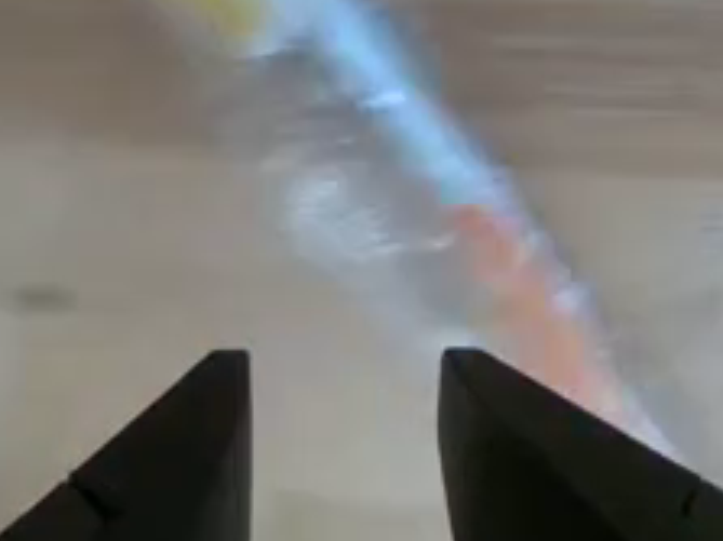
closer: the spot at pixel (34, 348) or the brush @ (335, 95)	brush @ (335, 95)
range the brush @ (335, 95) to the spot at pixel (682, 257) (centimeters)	5.2
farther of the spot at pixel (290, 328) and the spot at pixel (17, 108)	spot at pixel (290, 328)
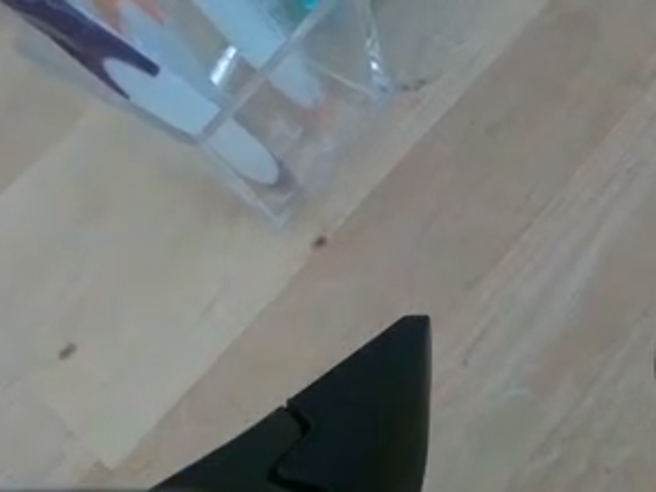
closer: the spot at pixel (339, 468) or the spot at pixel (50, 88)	spot at pixel (339, 468)
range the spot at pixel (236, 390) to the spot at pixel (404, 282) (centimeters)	6.1
